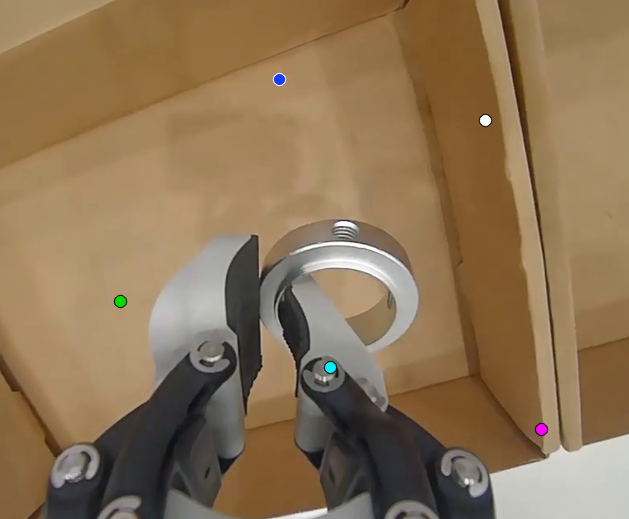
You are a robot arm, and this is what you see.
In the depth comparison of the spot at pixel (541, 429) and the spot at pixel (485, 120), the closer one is the spot at pixel (485, 120).
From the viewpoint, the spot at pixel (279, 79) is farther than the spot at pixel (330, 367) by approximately ten centimetres.
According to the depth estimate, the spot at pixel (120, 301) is twenty-two centimetres from the camera.
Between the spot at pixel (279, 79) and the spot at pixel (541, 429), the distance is twenty centimetres.
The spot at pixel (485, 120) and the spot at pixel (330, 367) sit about eleven centimetres from each other.
